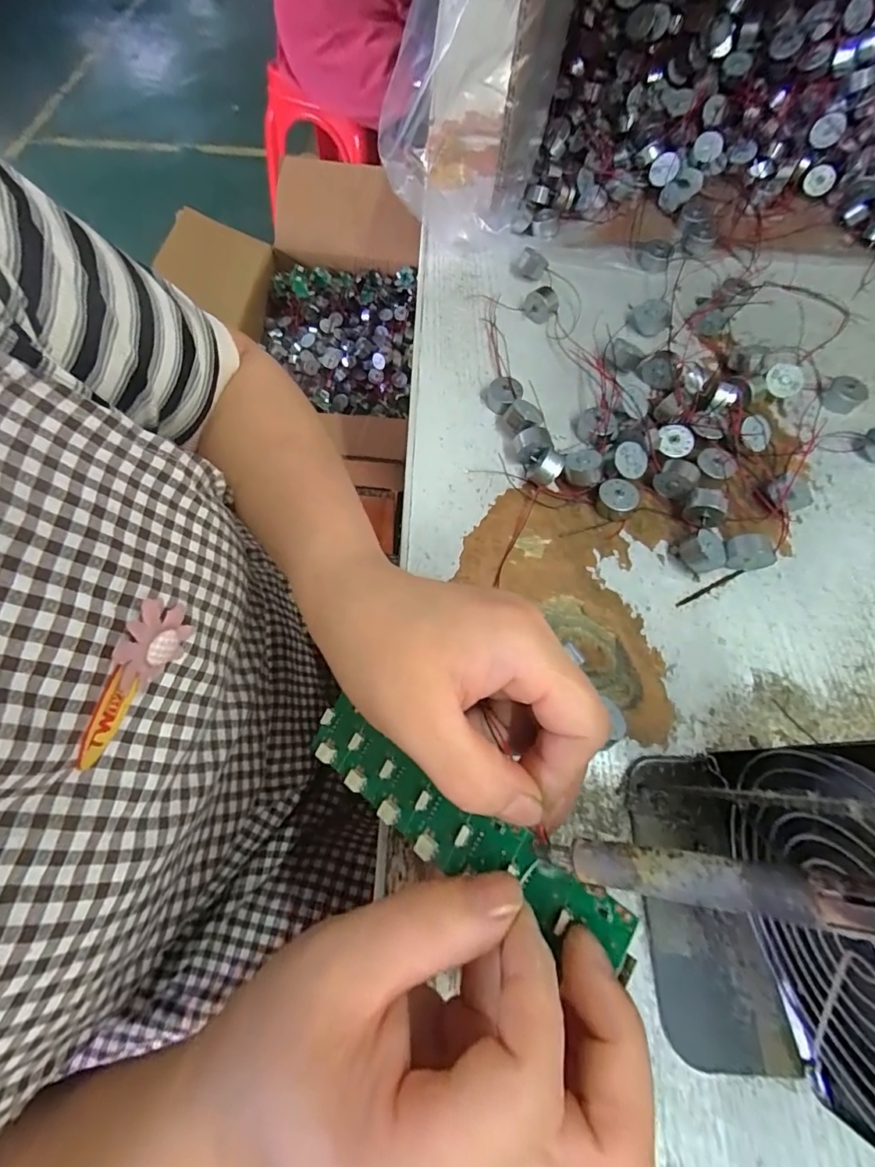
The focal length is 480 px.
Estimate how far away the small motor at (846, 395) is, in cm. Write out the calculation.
Endpoints: (818, 394), (868, 394)
Actual size ~ 3.5 cm
Size in pixels = 868 - 818 = 50 px
Depth = focal length * actual size / size in pixels = 480 * 3.5 / 50 = 33.6 cm
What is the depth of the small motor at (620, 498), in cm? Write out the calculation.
Endpoints: (596, 498), (640, 498)
Actual size ~ 2.8 cm
Size in pixels = 640 - 596 = 44 px
Depth = focal length * actual size / size in pixels = 480 * 2.8 / 44 = 30.5 cm
